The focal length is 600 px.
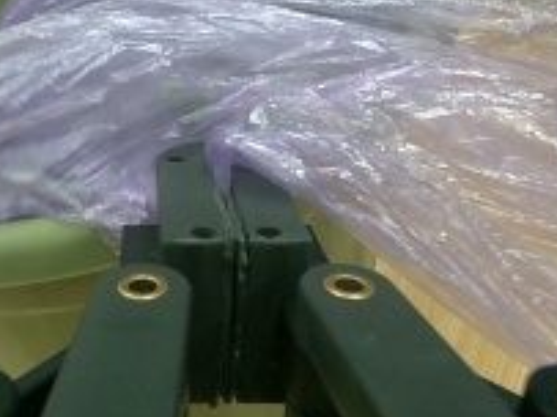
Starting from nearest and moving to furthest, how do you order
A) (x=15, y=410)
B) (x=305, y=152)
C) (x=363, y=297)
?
(x=15, y=410), (x=363, y=297), (x=305, y=152)

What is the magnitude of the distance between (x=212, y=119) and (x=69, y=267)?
39mm

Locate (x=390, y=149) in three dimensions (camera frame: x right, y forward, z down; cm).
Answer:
(1.9, 11.1, -1.1)

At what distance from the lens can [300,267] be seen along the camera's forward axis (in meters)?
0.087

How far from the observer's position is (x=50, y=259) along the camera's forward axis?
0.098 metres

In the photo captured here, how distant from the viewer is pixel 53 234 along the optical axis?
98 mm

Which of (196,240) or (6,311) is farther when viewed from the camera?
(6,311)

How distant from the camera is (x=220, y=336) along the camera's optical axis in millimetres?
88

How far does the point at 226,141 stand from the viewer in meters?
0.108

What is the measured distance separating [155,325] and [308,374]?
23mm

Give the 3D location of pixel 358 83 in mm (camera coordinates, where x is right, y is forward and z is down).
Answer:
(15, 120, -24)

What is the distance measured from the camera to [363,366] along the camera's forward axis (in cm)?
6.4

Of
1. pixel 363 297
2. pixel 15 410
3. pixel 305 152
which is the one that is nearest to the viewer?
pixel 15 410

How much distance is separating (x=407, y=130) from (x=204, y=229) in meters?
0.046

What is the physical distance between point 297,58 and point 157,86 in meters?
0.029

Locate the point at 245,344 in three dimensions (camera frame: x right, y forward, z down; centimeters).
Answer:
(-0.5, 8.8, 2.0)

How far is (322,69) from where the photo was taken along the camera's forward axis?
0.405 ft

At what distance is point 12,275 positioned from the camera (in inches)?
3.85

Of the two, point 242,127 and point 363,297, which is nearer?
point 363,297

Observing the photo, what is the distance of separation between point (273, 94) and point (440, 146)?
3.2 cm

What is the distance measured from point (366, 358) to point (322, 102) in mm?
62

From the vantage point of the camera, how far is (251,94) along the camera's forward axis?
11.7 centimetres

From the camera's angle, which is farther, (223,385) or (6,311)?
(6,311)
